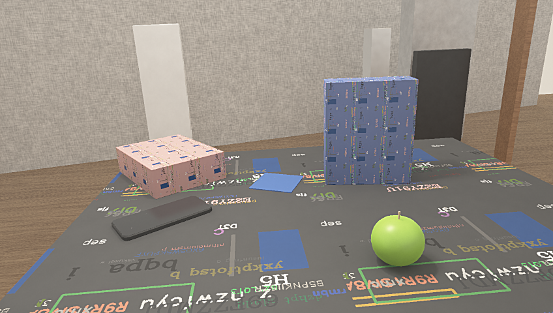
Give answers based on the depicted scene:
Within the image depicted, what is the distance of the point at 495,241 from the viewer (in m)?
0.52

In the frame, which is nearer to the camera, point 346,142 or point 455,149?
point 346,142

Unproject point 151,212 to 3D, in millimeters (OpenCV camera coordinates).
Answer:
(-213, 96, 628)

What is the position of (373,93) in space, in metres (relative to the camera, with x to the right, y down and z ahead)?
(0.178, -0.115, 0.673)

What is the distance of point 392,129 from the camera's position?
2.269 ft

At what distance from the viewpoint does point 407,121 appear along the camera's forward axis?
686 millimetres

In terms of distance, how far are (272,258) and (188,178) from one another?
307 mm

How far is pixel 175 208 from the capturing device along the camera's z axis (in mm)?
639

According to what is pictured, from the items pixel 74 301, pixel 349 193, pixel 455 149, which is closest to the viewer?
pixel 74 301

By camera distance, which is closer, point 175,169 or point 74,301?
point 74,301

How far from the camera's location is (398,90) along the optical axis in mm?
669

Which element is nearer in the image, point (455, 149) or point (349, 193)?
point (349, 193)

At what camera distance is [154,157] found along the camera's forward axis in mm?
756

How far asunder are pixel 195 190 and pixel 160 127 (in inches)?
53.15

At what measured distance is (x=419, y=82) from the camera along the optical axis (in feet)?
8.90

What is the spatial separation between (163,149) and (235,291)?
0.46 metres

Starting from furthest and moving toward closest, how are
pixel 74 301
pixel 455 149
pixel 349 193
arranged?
pixel 455 149 → pixel 349 193 → pixel 74 301

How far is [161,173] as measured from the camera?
0.70 m

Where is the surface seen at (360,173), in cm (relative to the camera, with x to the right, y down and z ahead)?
(16.5, 3.2, 72.2)

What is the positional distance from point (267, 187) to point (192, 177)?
15.3 centimetres

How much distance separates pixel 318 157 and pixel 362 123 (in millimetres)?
229

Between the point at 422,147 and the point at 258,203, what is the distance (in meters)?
0.51

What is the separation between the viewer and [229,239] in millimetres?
550
